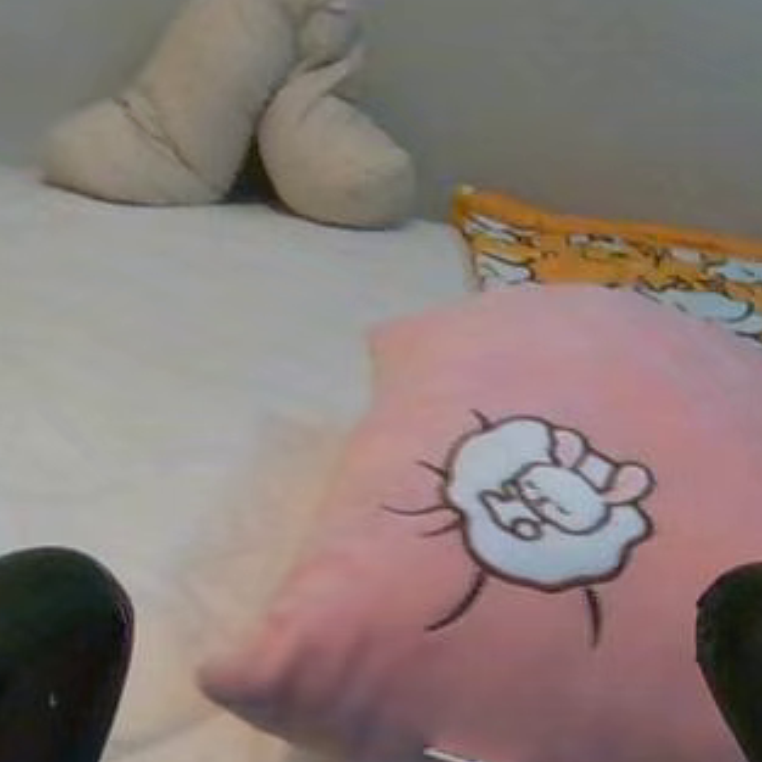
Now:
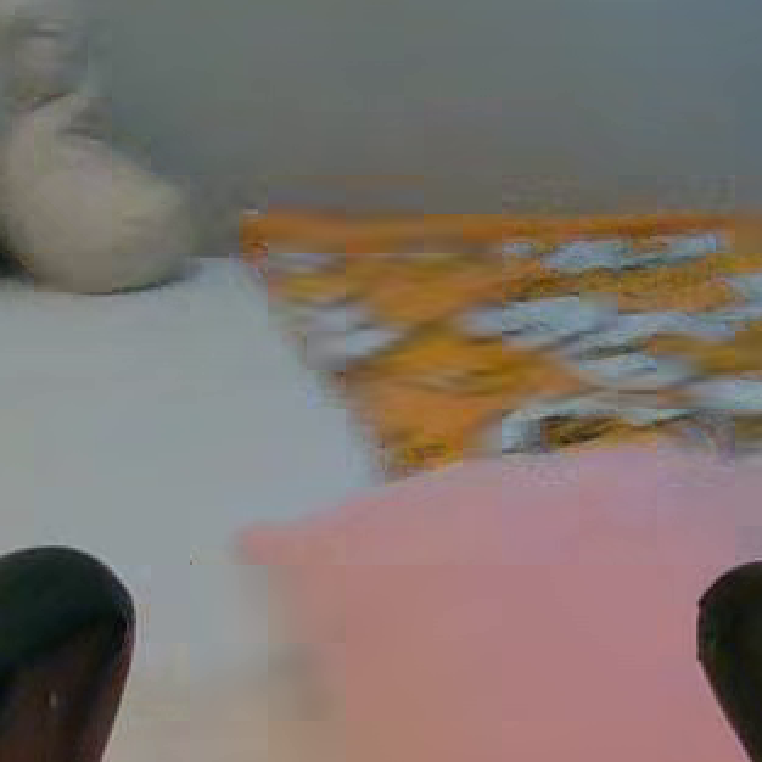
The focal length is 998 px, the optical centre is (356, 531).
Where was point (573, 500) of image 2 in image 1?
[555, 297]
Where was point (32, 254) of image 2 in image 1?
[283, 182]
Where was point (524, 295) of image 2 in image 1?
[677, 286]
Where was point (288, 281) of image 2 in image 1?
[482, 241]
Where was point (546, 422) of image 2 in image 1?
hidden
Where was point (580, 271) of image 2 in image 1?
[742, 281]
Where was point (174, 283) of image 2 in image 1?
[390, 228]
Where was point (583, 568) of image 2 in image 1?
[536, 317]
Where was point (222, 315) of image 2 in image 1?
[419, 254]
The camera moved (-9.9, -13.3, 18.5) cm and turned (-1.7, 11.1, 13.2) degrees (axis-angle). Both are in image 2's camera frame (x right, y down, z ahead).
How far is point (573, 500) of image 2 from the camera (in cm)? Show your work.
Match in image 1: (555, 297)
Lens distortion: small
Without the rotation = (555, 297) rotated by (1.7, -11.1, -13.2) degrees = (300, 252)
Disparity in x = 300 − 573 = -273 px
Pixels from centre = 300 − 356 = -56 px
Depth = (focal length × move right − pixels from centre × move ahead) / disparity = (998 × (-9.9) − (-56) × 18.5) / (-273) = (-9880.2 − (-1036)) / (-273) = -8844.2 / (-273) = 32.4 cm
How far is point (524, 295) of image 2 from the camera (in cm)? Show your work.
Match in image 1: (677, 286)
Lens distortion: small
Without the rotation = (677, 286) rotated by (1.7, -11.1, -13.2) degrees = (412, 221)
Disparity in x = 412 − 524 = -112 px
Pixels from centre = 412 − 356 = 56 px
Depth = (focal length × move right − pixels from centre × move ahead) / disparity = (998 × (-9.9) − 56 × 18.5) / (-112) = (-9880.2 − 1036) / (-112) = -10916.2 / (-112) = 97.5 cm
